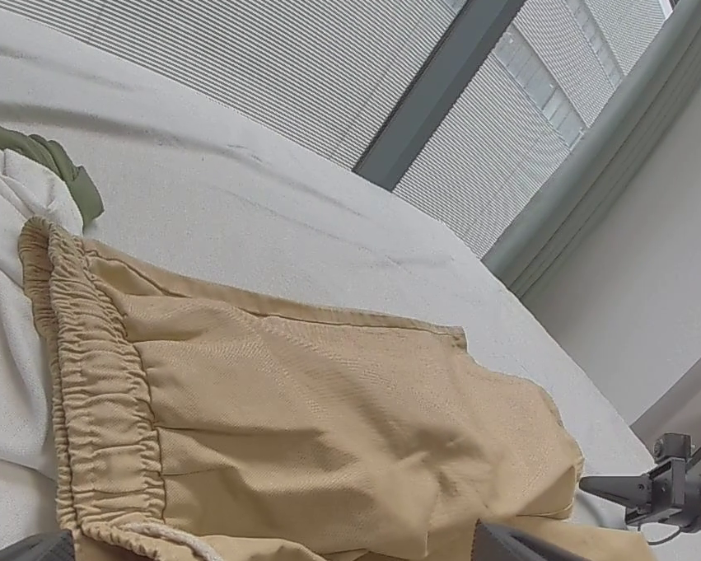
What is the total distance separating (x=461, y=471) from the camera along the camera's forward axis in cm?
23.5

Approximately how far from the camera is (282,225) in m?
0.485

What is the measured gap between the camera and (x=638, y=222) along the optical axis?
1.827 metres

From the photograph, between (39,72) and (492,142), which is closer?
(39,72)

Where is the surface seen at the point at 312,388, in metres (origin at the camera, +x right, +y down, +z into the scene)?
(-0.018, 0.054, 0.211)

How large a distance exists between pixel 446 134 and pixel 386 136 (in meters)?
0.208

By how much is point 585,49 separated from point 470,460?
5.923 feet

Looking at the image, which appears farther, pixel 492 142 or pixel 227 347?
pixel 492 142

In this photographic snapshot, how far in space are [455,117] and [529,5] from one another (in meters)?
0.467

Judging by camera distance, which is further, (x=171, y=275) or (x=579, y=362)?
(x=579, y=362)

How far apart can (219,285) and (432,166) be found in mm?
1353

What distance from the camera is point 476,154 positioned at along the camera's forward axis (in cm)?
156.3

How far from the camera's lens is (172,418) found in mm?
126

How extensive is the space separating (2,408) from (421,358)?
14.39 inches

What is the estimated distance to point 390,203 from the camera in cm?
116.8

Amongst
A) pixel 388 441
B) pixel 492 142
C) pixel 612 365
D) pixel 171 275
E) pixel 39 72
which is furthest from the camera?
pixel 612 365

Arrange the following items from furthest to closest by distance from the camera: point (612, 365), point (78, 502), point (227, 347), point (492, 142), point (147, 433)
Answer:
point (612, 365)
point (492, 142)
point (227, 347)
point (147, 433)
point (78, 502)

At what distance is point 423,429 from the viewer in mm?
235

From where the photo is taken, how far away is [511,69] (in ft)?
4.618

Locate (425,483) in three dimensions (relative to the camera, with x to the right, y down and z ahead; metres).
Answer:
(0.043, 0.107, 0.216)

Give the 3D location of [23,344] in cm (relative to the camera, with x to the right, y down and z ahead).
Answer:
(-11.1, 2.0, 11.7)

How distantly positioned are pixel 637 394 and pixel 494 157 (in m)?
1.163

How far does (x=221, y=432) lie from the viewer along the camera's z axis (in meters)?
0.136
